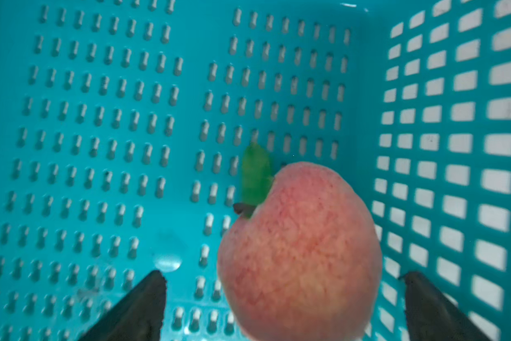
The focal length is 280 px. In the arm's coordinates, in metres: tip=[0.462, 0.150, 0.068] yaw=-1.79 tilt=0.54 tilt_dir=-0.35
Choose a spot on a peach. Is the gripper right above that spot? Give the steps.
Peach: pixel (299, 261)
Going straight down, the gripper lands at: (282, 288)
Error right in the image ≈ 0.005 m
Error up in the image ≈ 0.010 m
Image right, in the arm's axes = (cos(yaw), sin(yaw)) = (cos(-1.79), sin(-1.79)) = (-0.217, -0.976)
Image up, in the arm's axes = (-sin(yaw), cos(yaw)) = (0.976, -0.217)
Move = error right × image right + error up × image up = 0.005 × (-0.217, -0.976) + 0.010 × (0.976, -0.217) = (0.009, -0.007) m
New position = tip + move = (0.462, 0.150) + (0.009, -0.007) = (0.471, 0.143) m
Distance to move = √(0.009² + (-0.007)²) = 0.011 m
Lined up (within 0.02 m)? 0.011 < 0.02, so yes
